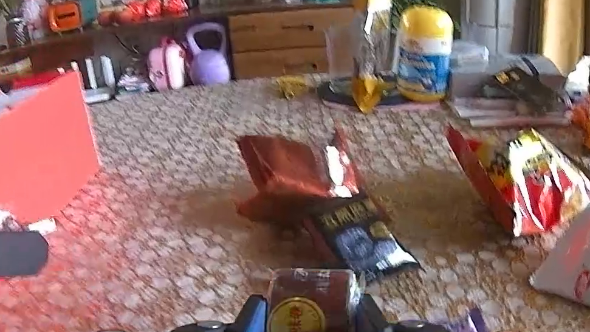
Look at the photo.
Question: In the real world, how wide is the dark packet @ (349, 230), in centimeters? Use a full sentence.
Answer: The dark packet @ (349, 230) measures 3.9 cm across.

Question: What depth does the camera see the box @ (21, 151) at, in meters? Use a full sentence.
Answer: From the viewpoint of this photo, the box @ (21, 151) is 0.286 m away.

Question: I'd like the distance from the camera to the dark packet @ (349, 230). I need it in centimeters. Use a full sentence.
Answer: Along the camera's viewing axis, the dark packet @ (349, 230) is 25.3 cm out.

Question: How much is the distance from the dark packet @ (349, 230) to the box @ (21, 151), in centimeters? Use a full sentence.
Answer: The box @ (21, 151) lies at a distance from the dark packet @ (349, 230) of about 24.5 cm.

